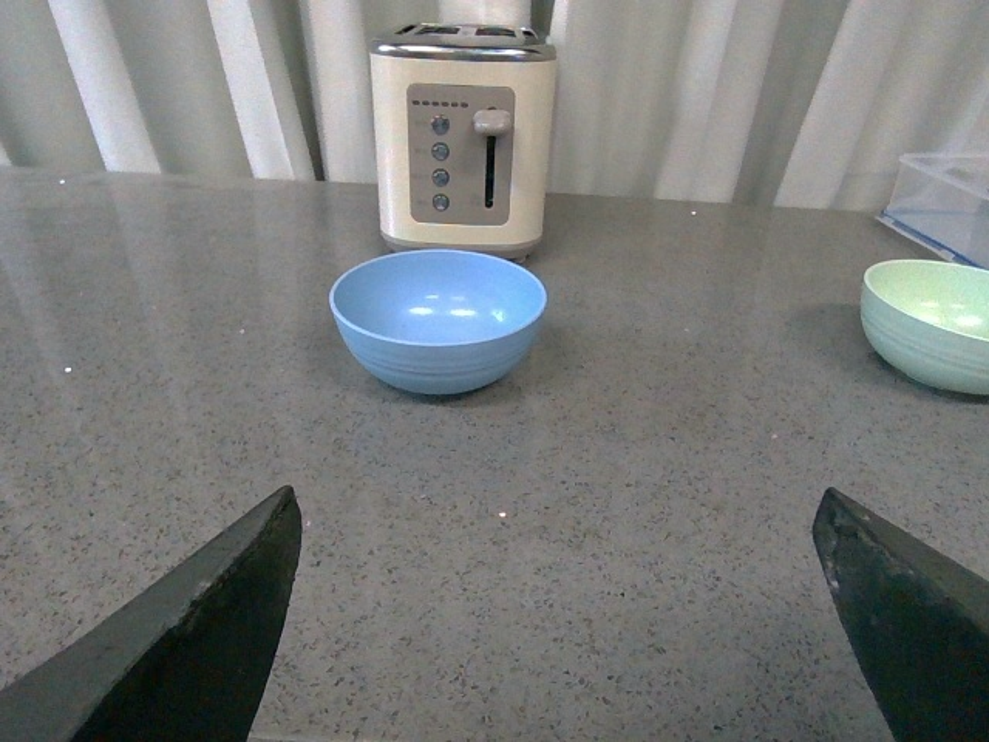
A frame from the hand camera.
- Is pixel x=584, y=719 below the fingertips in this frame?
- Yes
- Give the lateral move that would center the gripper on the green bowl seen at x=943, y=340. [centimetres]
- Right 27.0 cm
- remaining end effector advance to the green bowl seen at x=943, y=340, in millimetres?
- 262 mm
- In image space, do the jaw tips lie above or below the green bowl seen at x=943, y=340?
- Below
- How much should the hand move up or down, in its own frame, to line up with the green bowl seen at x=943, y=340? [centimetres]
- Down 9.9 cm
